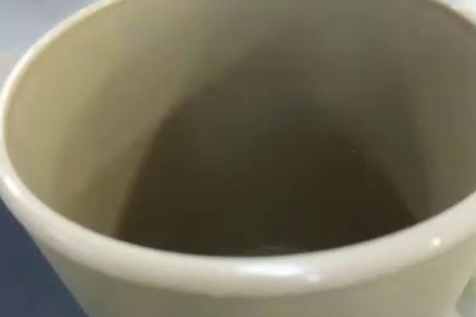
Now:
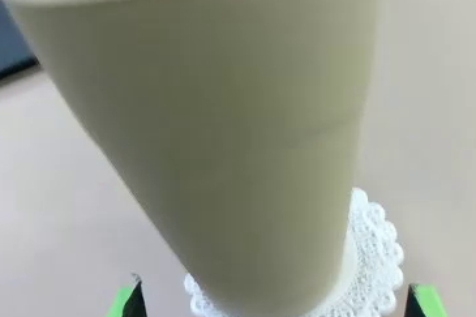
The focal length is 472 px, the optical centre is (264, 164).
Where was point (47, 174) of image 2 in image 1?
out of view
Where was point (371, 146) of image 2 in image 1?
out of view
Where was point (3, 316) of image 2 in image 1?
out of view
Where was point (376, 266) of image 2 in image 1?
out of view
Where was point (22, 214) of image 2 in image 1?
out of view
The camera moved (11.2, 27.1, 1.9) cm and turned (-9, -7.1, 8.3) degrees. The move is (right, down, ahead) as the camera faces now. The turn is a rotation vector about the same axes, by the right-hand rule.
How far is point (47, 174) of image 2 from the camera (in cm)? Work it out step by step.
In image 1: out of view, so can't triangulate
Depth ~ 26.4 cm
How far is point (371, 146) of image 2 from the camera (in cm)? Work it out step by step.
In image 1: out of view, so can't triangulate
Depth ~ 24.6 cm
